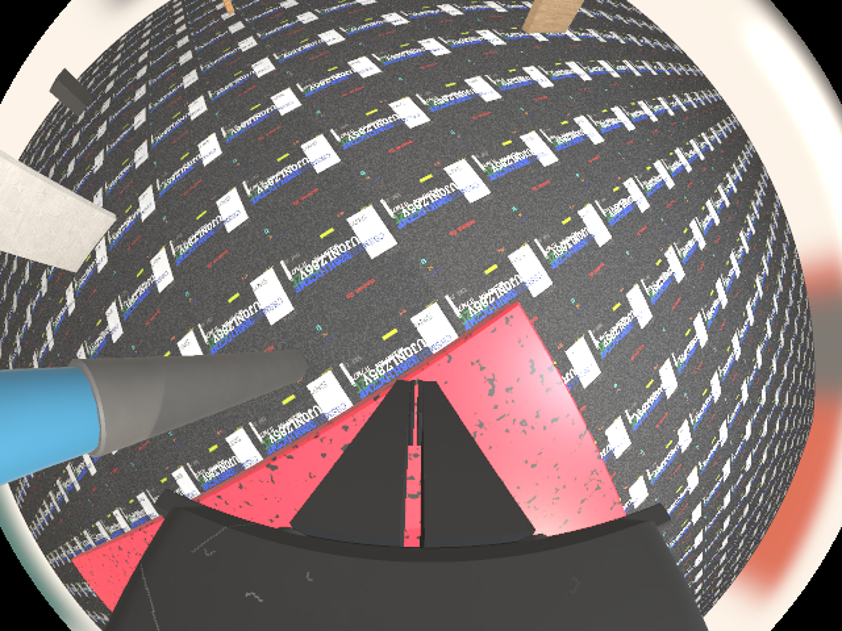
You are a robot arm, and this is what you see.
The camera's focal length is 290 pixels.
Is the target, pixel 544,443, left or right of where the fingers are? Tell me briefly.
Going by the photo, right.
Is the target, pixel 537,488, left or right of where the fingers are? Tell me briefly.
Going by the photo, right.
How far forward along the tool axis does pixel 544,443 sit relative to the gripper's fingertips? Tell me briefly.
4.9 centimeters.
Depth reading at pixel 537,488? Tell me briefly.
16.9 centimeters, roughly.
